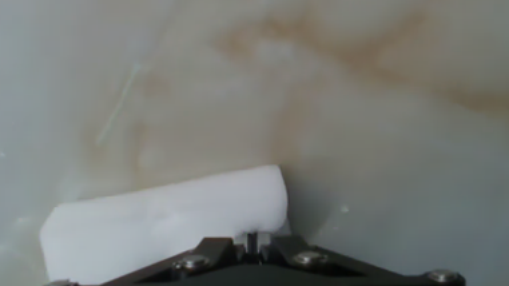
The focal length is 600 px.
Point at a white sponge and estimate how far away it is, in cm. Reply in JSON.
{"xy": [107, 235], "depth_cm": 22.9}
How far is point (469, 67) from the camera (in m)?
0.272
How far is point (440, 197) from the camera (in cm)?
28.0
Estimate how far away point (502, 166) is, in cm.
28.0
